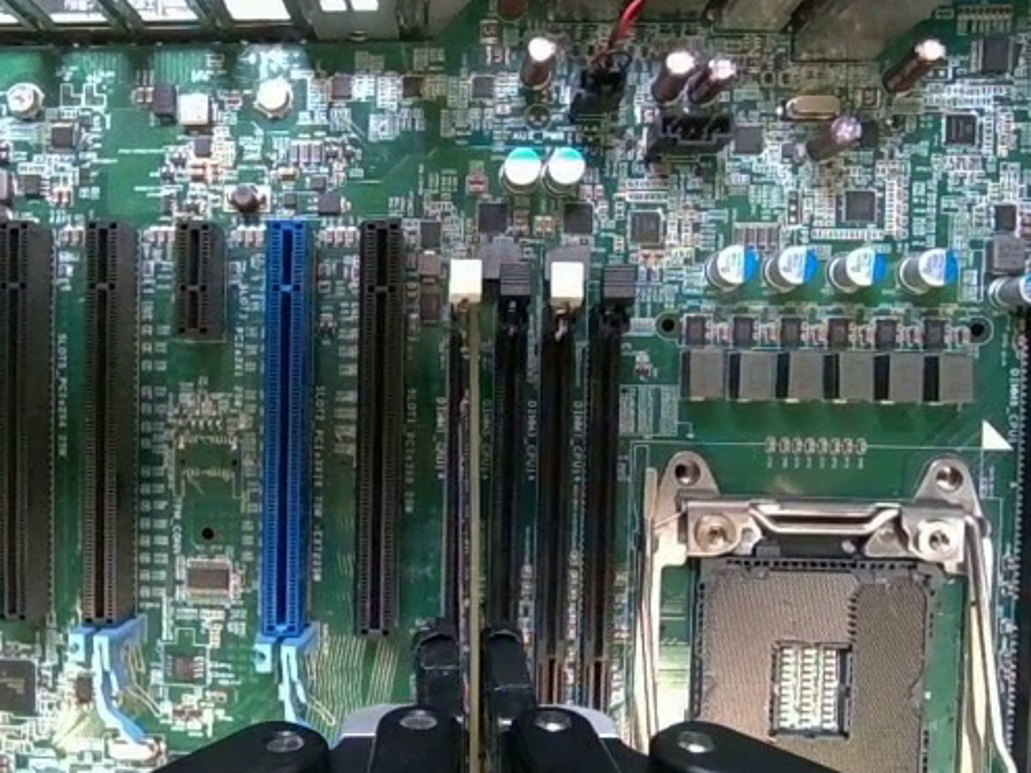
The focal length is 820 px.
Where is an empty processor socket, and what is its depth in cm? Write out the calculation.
Pixel: (822, 647)
Opposite edges: (695, 657), (921, 682)
Apparent span = sqrt((921 - 695)^2 + (682 - 657)^2) = 227 px
True span: about 4.9 cm
Depth = focal length * true span / apparent span = 820 * 4.9 / 227 = 17.7 cm
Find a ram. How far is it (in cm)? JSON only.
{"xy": [458, 483], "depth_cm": 18.2}
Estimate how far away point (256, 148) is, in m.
0.186
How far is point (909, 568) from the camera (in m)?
0.176
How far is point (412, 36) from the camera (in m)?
0.183
